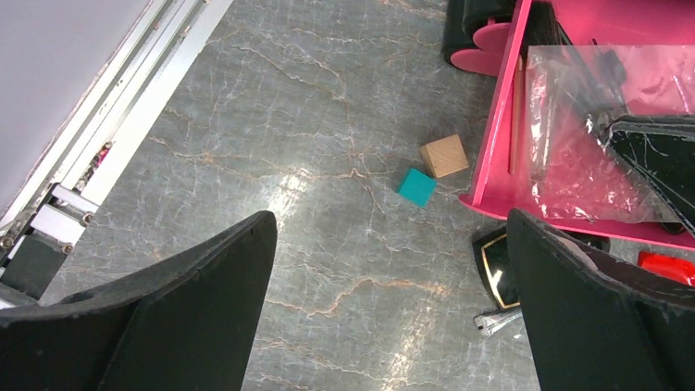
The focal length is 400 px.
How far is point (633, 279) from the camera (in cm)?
8.3
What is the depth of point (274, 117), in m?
0.346
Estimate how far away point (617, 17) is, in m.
0.249
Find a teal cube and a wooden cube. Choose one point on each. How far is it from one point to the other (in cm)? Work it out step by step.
Teal cube: pixel (417, 186), depth ~ 33.8 cm
Wooden cube: pixel (445, 155), depth ~ 33.7 cm
Offset across the image ~ 3.5 cm
Depth offset = 33.8 - 33.7 = 0.1 cm
Distance = sqrt(offset across the image**2 + depth offset**2) = sqrt(3.5**2 + 0.1**2) = 3.5 cm
